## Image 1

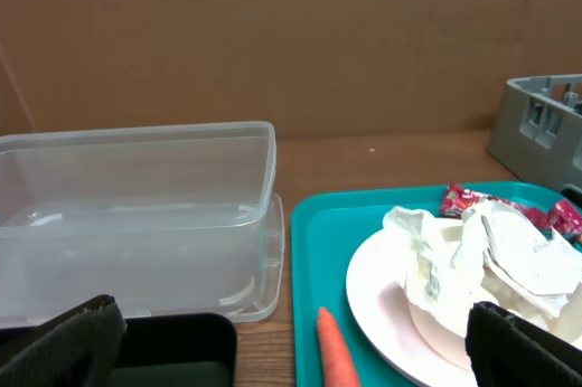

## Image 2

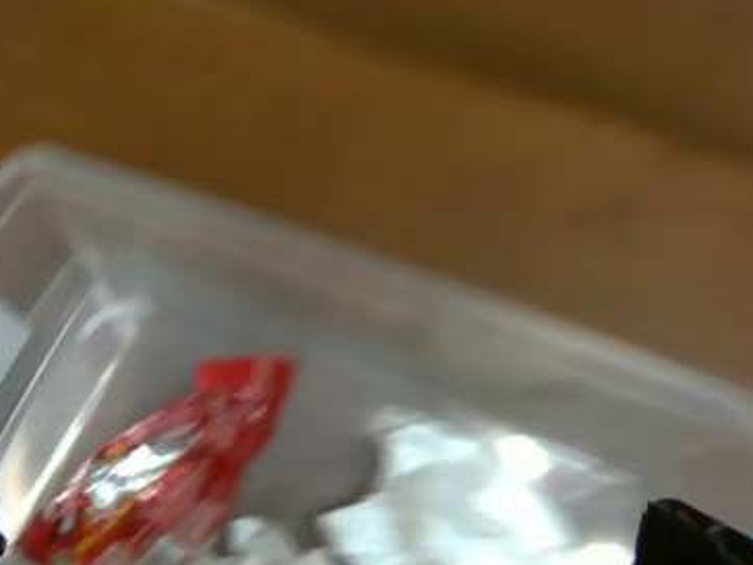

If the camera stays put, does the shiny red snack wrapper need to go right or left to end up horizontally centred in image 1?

left

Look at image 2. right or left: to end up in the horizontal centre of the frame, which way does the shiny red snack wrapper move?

right

